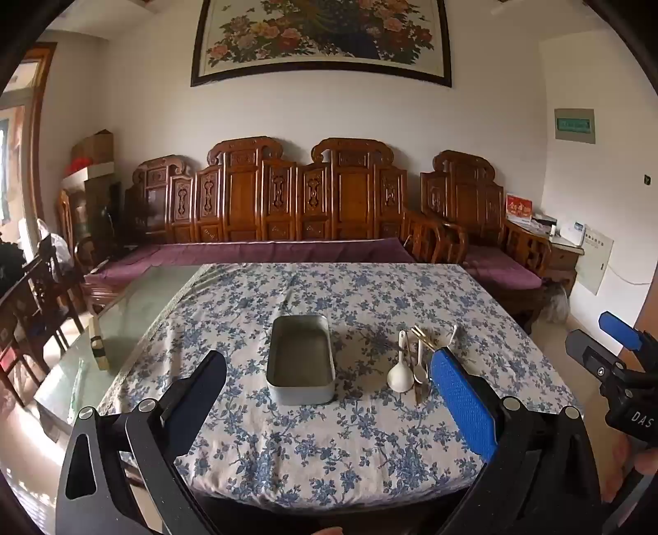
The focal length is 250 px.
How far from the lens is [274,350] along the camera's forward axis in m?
0.52

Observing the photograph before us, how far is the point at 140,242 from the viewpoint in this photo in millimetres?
1518

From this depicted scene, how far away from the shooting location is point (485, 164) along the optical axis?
142.6cm

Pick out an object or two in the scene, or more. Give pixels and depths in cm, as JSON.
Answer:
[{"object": "table", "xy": [136, 304], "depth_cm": 66.4}, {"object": "white ladle-like spoon", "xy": [400, 376], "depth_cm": 44.8}, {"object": "floral cloth", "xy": [329, 445], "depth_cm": 34.2}, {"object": "metal tin", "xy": [300, 362], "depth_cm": 50.9}]

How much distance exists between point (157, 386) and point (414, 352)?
0.57 m

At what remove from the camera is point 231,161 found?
1429 millimetres

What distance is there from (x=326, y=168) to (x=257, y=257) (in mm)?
697

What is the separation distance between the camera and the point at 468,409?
7.7 centimetres

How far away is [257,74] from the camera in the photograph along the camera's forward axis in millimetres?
1205

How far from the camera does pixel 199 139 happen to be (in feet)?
4.54

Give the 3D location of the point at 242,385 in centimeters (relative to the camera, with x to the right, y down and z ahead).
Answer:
(-16.9, 20.6, 44.5)

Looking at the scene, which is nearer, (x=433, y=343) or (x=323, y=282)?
(x=433, y=343)

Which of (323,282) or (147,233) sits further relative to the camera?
(147,233)

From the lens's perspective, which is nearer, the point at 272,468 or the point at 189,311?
the point at 272,468

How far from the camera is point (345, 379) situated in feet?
1.55

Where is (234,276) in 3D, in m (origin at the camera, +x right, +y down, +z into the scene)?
(-0.334, -0.013, 0.854)

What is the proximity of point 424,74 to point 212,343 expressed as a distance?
6.227 ft

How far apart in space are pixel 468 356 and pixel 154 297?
95.2 centimetres
